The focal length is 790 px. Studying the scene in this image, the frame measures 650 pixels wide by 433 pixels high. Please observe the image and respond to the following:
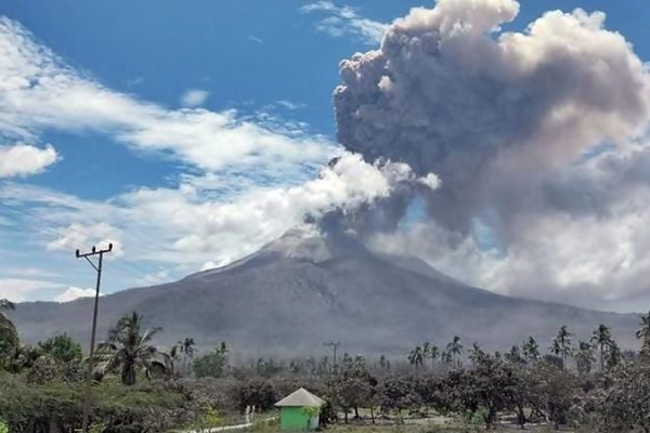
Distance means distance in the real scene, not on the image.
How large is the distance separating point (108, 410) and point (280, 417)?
27400mm

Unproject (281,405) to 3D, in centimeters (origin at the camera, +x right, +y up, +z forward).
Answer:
(-343, -1477, 6206)

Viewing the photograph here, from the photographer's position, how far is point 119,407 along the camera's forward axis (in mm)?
41875

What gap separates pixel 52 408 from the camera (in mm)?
40250

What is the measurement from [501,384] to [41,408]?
34732 mm

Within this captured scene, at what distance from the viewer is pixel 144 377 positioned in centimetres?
5662

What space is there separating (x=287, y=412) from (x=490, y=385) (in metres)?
15.8

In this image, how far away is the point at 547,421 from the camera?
68062mm

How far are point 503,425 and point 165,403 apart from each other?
3195cm

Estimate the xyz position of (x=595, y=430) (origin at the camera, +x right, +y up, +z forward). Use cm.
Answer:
(1314, -1040, 3862)

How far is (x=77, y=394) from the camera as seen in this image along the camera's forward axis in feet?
133

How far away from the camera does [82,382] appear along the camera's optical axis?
145 feet

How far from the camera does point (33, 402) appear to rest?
126ft

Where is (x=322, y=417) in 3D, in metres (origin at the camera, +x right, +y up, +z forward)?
(-0.22, -16.51, 65.25)

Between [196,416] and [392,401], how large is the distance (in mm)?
30857

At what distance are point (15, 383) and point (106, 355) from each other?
16189 millimetres

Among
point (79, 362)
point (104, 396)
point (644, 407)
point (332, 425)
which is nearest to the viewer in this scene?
point (644, 407)

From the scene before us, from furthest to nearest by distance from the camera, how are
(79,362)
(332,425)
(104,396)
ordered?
(332,425), (79,362), (104,396)

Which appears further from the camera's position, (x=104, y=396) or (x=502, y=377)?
(x=502, y=377)

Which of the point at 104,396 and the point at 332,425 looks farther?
the point at 332,425

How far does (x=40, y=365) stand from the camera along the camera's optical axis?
4506cm

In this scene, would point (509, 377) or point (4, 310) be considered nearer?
point (4, 310)

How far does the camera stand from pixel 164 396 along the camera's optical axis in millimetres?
45469
